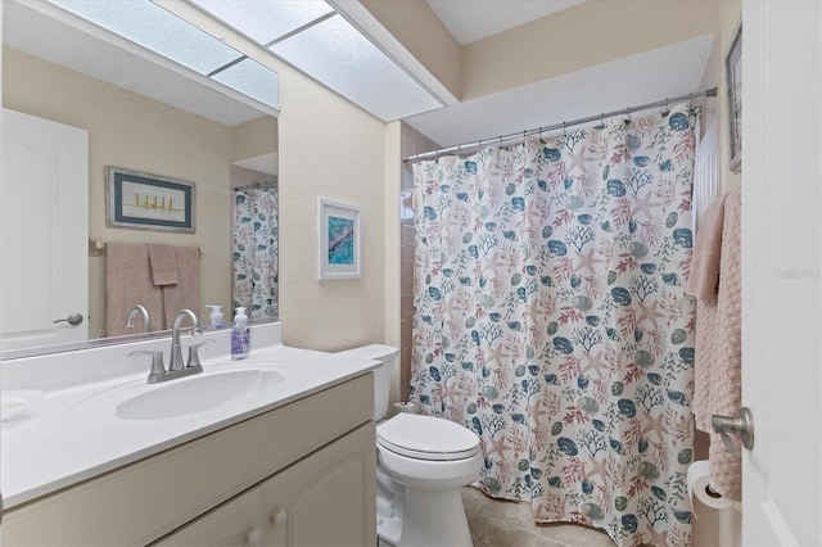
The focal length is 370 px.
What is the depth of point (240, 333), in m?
1.340
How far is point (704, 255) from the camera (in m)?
1.111
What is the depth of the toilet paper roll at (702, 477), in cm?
113.7
